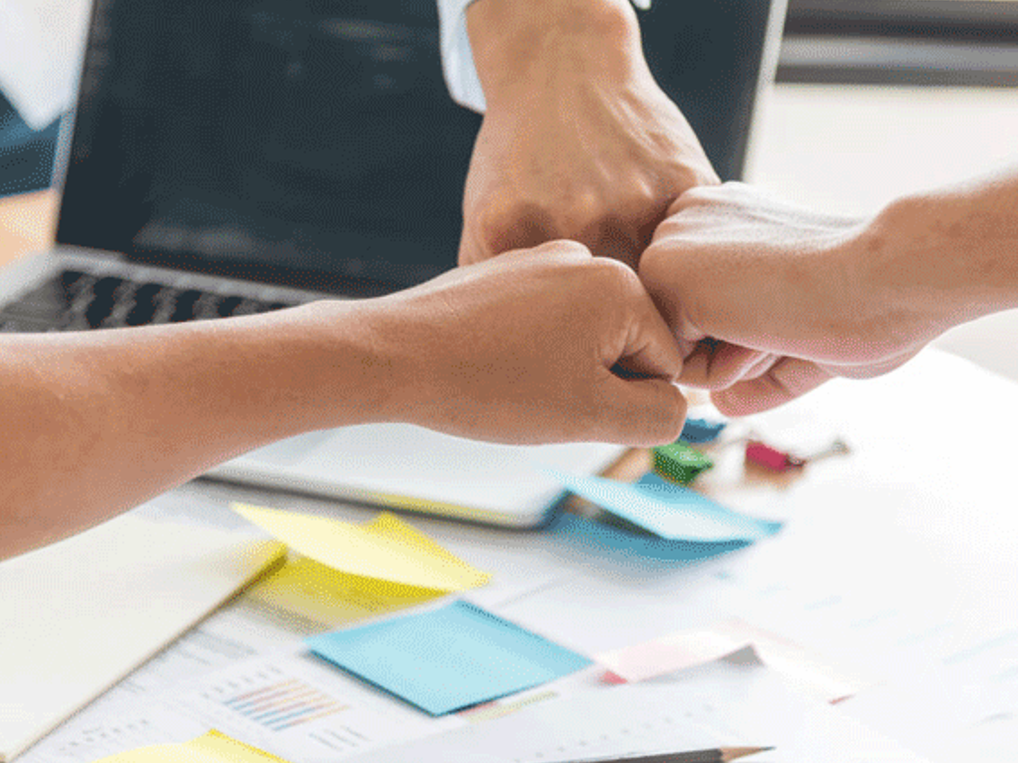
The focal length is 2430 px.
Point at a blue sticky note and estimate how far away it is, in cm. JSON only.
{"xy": [446, 655], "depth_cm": 87.6}
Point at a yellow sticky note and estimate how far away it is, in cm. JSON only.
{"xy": [369, 549], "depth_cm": 93.8}
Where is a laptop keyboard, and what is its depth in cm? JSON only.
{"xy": [114, 305], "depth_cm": 115.8}
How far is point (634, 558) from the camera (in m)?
0.961
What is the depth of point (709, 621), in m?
0.911
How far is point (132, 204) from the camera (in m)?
1.229
